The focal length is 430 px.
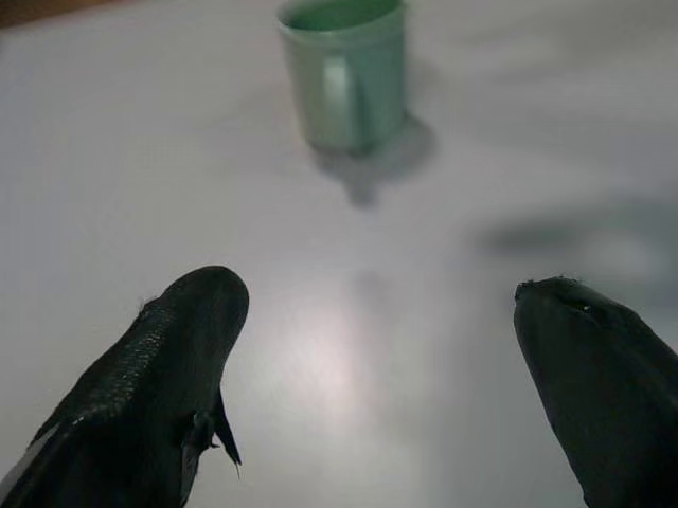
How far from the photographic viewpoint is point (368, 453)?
0.179m

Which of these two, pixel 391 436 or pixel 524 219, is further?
pixel 524 219

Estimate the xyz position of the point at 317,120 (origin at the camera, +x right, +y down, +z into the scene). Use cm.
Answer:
(-1.8, -8.6, 28.2)

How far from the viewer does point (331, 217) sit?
0.843 ft

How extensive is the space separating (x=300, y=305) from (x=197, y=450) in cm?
15.0

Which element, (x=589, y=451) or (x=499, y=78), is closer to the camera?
(x=589, y=451)

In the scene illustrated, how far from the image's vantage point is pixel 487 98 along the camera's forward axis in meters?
0.304

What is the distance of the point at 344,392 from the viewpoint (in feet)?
0.642

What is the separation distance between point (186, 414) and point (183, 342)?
12mm

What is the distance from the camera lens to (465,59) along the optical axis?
339mm

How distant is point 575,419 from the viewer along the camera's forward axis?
79mm

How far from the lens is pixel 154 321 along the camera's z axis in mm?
71

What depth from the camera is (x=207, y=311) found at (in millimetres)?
80

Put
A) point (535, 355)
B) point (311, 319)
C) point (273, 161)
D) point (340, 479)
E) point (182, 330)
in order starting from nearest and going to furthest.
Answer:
1. point (182, 330)
2. point (535, 355)
3. point (340, 479)
4. point (311, 319)
5. point (273, 161)

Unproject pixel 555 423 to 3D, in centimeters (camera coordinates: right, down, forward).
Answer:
(4.1, 3.4, 8.5)

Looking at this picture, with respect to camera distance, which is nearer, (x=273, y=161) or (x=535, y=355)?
(x=535, y=355)

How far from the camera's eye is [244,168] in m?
0.290

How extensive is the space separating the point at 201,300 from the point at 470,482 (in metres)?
0.136

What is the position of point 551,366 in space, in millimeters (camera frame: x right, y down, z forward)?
(41, 23, 87)

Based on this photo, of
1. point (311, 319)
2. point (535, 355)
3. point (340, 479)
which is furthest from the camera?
point (311, 319)

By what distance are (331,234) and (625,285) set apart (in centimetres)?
15.1

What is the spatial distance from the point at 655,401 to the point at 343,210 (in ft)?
0.683
